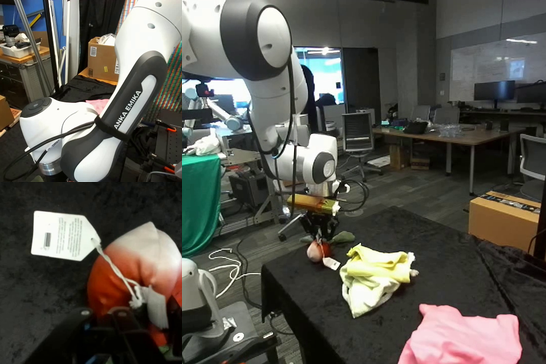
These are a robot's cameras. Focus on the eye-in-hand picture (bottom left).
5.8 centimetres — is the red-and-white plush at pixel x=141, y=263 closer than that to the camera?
no

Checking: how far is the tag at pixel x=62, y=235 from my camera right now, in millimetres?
around 179 millimetres

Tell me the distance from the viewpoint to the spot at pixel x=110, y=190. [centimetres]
around 18.7 centimetres

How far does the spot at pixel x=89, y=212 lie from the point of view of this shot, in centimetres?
around 18.9 centimetres

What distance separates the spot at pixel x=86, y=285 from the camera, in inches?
around 8.0 inches

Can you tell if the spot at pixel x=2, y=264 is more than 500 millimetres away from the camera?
no

